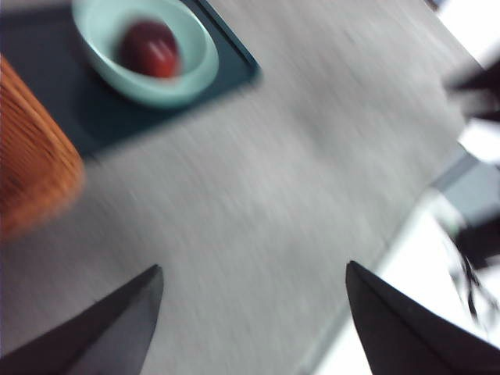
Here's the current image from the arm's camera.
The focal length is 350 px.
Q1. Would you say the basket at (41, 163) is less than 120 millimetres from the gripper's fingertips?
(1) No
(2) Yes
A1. 1

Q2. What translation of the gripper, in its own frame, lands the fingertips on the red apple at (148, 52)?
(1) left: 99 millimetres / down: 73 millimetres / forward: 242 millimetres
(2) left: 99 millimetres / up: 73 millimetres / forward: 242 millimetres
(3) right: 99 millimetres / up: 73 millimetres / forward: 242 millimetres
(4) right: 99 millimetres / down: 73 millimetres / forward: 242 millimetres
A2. 2

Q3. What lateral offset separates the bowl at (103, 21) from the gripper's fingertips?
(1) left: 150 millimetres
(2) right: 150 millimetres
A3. 1

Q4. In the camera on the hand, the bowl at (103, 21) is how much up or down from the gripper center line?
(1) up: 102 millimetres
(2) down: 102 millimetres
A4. 1

